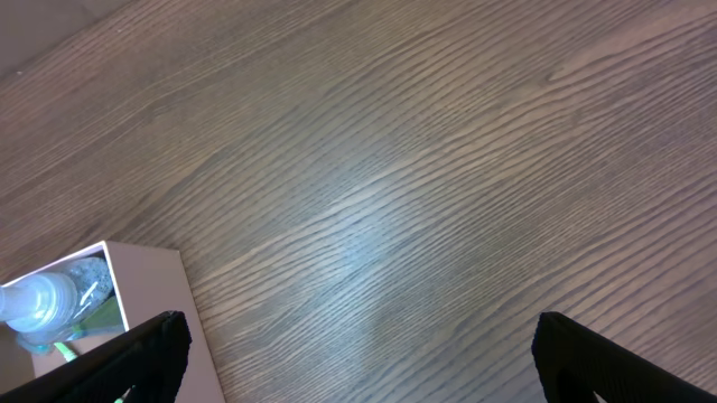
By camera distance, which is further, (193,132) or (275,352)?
(193,132)

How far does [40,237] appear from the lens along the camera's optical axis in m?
0.411

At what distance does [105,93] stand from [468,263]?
47.1 cm

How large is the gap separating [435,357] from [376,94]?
278 millimetres

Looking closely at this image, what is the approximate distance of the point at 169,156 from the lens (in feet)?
1.366

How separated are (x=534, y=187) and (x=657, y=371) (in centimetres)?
33.1

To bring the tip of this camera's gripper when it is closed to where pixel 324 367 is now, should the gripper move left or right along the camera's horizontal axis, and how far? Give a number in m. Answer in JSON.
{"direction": "left", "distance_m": 0.029}

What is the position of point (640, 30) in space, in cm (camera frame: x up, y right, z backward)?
(18.3, 30.9, -39.0)

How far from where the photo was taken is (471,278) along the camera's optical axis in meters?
0.352

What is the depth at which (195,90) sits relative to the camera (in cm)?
43.2

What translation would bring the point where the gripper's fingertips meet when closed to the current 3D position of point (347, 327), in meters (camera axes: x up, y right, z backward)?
(-0.090, -0.007, -0.259)

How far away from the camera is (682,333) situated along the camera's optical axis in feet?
1.058

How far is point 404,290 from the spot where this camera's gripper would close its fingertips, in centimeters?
27.1

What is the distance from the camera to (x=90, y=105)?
444 mm

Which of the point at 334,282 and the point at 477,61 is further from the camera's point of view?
the point at 477,61

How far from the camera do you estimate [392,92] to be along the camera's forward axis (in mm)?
404

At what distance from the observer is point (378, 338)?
1.144 ft

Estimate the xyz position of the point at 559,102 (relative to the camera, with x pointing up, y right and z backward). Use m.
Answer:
(0.103, 0.216, -0.381)

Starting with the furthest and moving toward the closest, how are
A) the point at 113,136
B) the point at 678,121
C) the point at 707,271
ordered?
the point at 113,136 → the point at 678,121 → the point at 707,271

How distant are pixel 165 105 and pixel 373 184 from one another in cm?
26.9

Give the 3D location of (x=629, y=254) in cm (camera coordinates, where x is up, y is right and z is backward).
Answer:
(-5.2, 26.0, -34.2)

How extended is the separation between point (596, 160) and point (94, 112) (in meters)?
0.572

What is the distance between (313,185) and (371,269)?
108 mm

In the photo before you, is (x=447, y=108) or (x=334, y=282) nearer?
(x=334, y=282)

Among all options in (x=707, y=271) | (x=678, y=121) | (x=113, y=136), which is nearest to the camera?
(x=707, y=271)

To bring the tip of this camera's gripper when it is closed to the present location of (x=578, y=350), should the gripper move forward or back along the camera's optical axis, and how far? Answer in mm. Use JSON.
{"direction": "back", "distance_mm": 19}

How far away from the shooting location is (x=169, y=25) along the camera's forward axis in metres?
0.458
